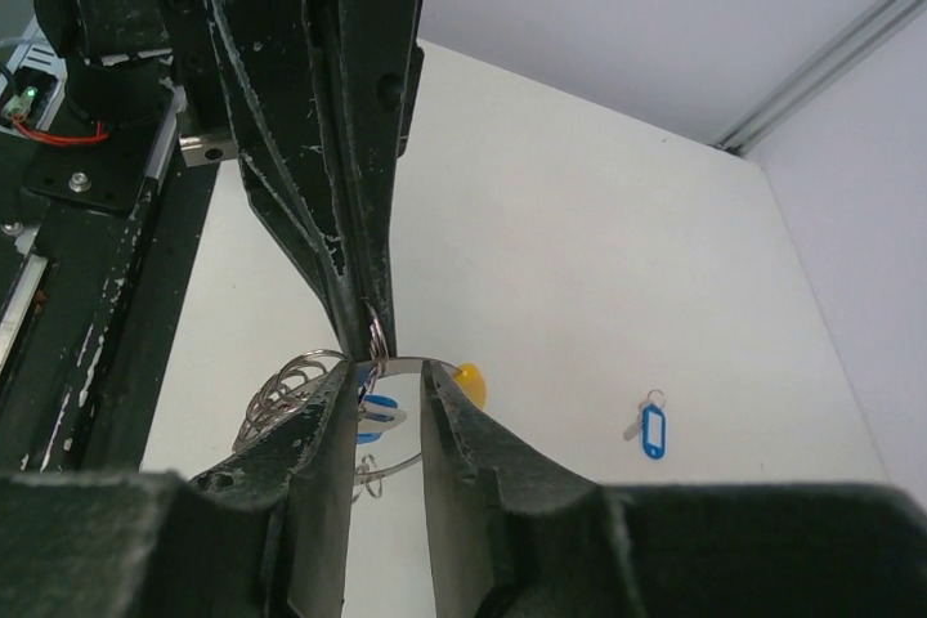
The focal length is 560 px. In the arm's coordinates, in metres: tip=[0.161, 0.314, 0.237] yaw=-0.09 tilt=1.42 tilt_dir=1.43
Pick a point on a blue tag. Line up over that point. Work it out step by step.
Blue tag: at (653, 421)
Spot straight below the gripper: (271, 514)
Offset right in the picture ≈ 0.322 m
Offset up in the picture ≈ 0.092 m
Picture right, in the arm's axes = (cos(yaw), sin(yaw)) = (cos(-0.09), sin(-0.09)) = (0.996, -0.090)
Picture up, in the arm's axes = (-sin(yaw), cos(yaw)) = (0.090, 0.996)
Move = offset right × picture right + offset up × picture up = 0.322 × (0.996, -0.090) + 0.092 × (0.090, 0.996) = (0.329, 0.063) m
Goal = tip + move = (0.161, 0.314) + (0.329, 0.063) = (0.490, 0.377) m
Distance to move = √(0.329² + 0.063²) = 0.335 m
Lined up before moving (within 0.02 m)? 0.335 ≥ 0.02, so no
